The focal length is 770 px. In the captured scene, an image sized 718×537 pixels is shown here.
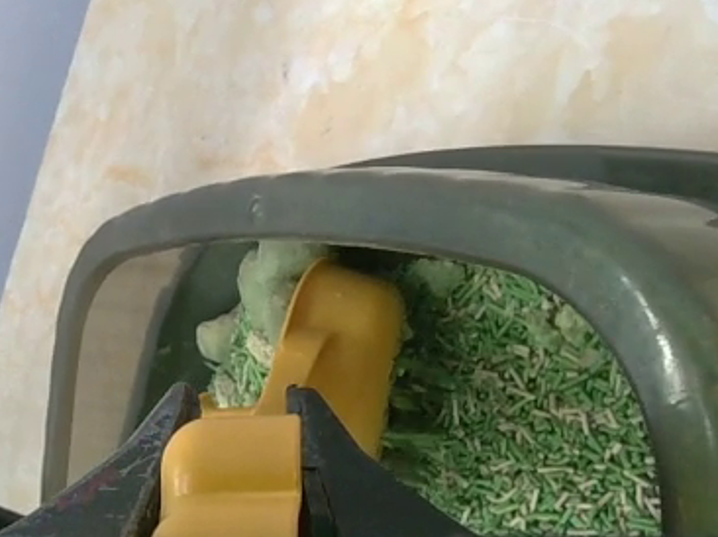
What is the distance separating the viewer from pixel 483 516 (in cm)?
23.1

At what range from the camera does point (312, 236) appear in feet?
0.528

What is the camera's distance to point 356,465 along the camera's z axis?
0.326ft

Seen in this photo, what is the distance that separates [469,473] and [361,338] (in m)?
0.065

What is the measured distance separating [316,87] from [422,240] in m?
0.240

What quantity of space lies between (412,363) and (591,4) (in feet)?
0.438

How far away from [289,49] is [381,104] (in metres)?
0.082

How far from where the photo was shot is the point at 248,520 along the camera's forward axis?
0.079 meters

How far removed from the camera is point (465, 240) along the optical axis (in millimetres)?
130

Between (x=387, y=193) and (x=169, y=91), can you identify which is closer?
(x=387, y=193)

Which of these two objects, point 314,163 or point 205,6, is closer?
point 314,163

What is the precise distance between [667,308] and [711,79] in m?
0.154

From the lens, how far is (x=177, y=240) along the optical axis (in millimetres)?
200

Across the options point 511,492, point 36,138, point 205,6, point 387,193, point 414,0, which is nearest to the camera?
point 387,193

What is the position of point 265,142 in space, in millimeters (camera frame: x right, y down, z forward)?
(-46, -62, 380)

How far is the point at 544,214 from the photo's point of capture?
12.1cm

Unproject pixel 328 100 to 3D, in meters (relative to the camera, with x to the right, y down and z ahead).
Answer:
(-0.014, -0.076, 0.354)

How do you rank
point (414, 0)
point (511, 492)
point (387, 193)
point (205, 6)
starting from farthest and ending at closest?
point (205, 6)
point (414, 0)
point (511, 492)
point (387, 193)

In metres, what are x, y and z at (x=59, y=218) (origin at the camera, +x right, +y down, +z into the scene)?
(-0.216, -0.036, 0.538)

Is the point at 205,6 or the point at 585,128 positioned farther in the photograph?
the point at 205,6

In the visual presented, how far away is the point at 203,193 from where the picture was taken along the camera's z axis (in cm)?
19.3

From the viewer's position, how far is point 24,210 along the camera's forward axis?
64.4 cm

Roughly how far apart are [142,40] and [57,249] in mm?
157
